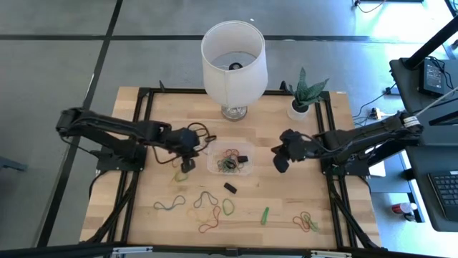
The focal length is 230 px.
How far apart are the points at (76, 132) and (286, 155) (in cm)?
69.3
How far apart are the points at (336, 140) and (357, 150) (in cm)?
21.4
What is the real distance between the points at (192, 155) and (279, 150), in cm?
32.4
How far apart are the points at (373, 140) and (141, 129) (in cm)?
79.6
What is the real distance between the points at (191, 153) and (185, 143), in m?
0.131
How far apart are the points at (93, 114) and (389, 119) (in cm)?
89.5
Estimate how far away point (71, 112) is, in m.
0.707
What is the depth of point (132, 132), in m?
0.702
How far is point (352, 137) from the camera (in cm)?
70.9
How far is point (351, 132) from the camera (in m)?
0.715
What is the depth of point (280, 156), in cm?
80.3
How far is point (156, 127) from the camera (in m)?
0.730
